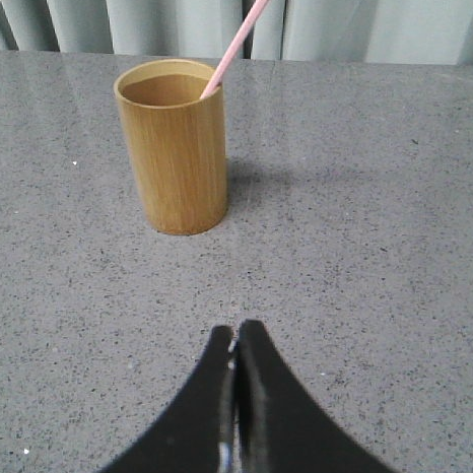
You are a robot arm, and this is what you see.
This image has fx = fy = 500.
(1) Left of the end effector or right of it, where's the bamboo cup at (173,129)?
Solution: Left.
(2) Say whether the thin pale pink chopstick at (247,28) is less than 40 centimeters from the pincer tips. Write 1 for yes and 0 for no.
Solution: 1
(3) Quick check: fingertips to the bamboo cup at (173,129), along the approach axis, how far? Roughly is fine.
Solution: 0.27 meters.
